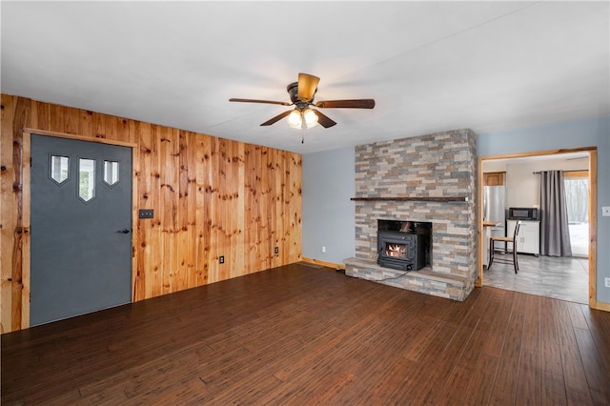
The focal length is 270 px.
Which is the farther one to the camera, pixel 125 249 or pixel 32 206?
pixel 125 249

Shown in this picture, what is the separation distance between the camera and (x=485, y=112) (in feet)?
10.3

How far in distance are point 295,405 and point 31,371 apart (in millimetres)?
2130

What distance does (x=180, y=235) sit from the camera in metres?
4.00

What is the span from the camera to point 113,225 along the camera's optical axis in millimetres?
3389

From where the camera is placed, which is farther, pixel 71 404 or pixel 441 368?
pixel 441 368

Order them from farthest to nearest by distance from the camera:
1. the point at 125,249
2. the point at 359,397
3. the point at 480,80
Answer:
the point at 125,249 > the point at 480,80 > the point at 359,397

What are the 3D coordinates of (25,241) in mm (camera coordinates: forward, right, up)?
(2793, -2904, -401)

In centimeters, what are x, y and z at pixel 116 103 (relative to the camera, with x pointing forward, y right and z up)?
(293, -205, 108)

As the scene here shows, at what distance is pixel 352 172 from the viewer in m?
5.14

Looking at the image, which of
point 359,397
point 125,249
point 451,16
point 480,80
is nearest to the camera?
point 451,16

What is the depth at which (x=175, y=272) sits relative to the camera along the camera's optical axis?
395cm

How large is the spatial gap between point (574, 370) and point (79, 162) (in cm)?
519

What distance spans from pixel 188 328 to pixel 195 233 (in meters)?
1.64

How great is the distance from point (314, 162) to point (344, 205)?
3.87 ft

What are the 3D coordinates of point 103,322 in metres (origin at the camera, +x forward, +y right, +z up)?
(2.97, -2.23, -1.32)

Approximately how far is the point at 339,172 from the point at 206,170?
2.49 m

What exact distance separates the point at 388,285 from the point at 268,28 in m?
3.81

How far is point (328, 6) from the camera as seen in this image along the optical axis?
4.81 feet

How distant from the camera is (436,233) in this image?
407 centimetres

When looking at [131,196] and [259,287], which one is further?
[259,287]

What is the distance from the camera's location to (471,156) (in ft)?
12.8

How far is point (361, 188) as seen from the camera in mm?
4969
